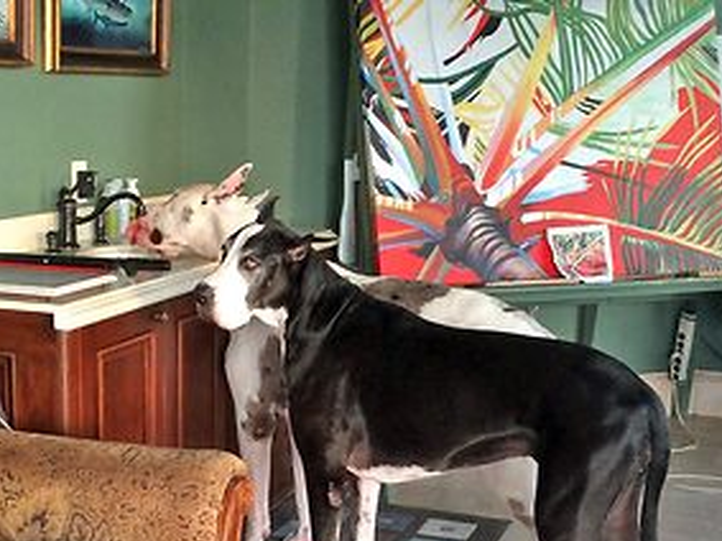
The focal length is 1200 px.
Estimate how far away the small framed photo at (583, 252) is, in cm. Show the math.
Edge pixels: (551, 252), (612, 252)
Actual span ~ 22.2 cm
Span in the image = 612 - 551 = 61 px
Distance = focal length * actual span / span in the image = 1200 * 22.2 / 61 = 436.7 cm
